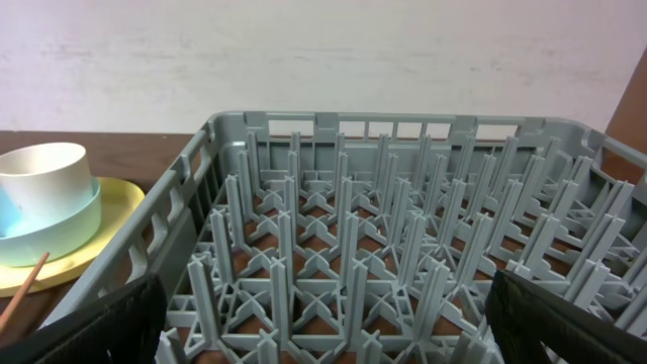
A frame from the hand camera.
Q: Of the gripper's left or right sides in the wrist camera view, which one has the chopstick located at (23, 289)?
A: left
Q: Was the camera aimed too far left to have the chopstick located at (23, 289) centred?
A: no
